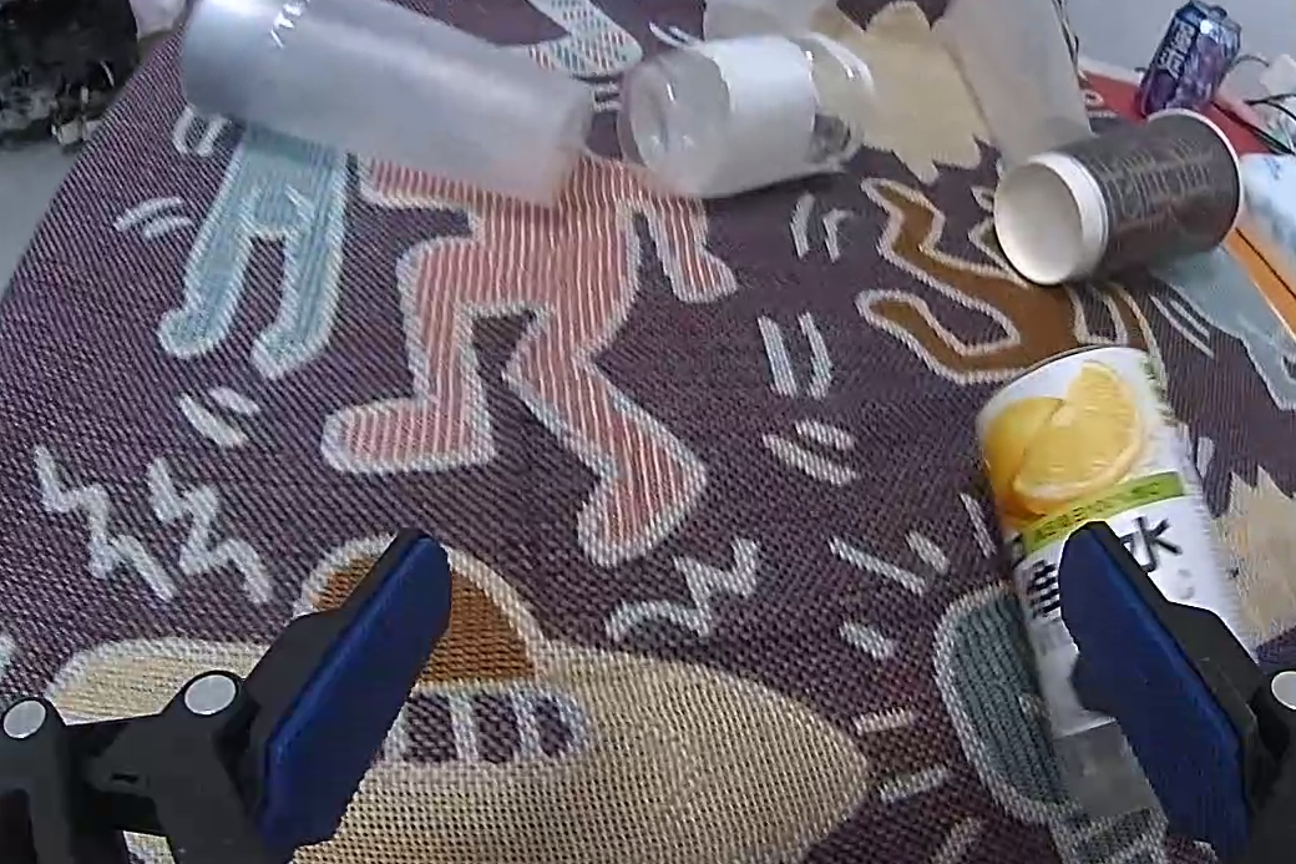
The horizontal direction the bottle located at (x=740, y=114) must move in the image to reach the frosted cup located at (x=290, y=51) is left.
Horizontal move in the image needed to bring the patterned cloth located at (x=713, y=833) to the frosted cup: left.
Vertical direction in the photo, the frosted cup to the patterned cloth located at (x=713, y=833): down.
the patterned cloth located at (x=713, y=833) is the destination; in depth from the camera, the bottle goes closer
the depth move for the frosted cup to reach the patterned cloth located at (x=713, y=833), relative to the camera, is closer
